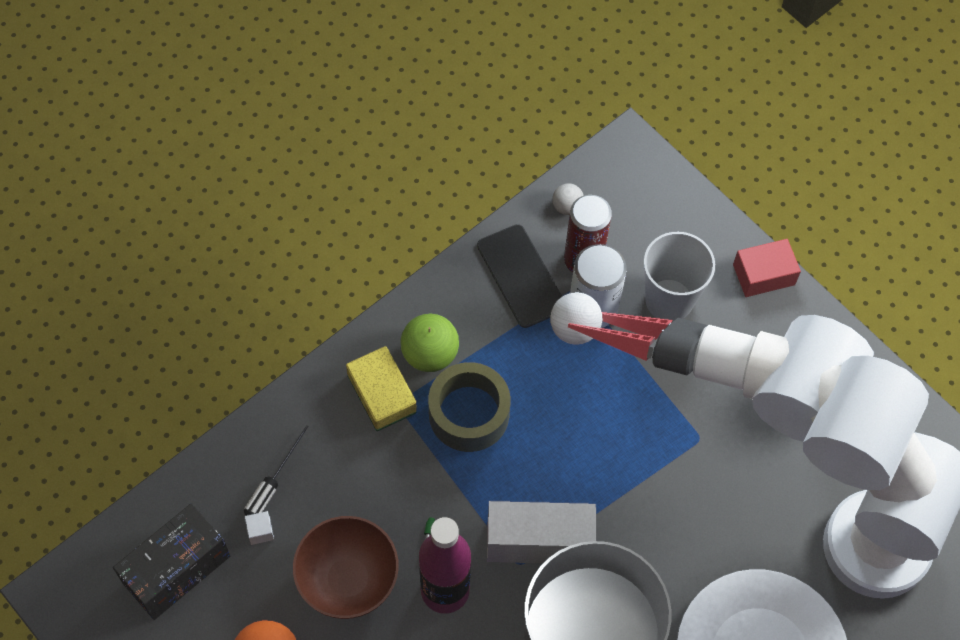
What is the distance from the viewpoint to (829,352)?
5.983 feet

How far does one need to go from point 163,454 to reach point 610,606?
121.1cm

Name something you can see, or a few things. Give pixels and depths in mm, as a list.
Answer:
- block (766, 267): 2172 mm
- bowl (345, 567): 2026 mm

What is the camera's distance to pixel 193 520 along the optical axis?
1978 millimetres

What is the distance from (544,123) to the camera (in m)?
3.29

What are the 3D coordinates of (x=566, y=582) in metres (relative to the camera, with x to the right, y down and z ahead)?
(0.106, 0.322, 2.023)

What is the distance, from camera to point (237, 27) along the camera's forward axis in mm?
3372

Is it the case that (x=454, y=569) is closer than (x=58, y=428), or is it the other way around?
(x=454, y=569)

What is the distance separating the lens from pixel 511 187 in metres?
3.22

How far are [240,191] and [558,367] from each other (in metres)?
1.24

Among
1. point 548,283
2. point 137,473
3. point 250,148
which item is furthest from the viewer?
point 250,148

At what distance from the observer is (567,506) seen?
199.2 centimetres

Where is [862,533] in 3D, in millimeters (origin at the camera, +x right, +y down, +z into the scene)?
(440, 246, 1899)

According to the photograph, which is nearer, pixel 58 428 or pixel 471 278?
pixel 471 278

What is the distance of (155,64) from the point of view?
333.0 cm

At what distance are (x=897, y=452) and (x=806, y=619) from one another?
0.34 m

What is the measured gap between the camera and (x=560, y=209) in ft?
7.29

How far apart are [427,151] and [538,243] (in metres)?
1.06
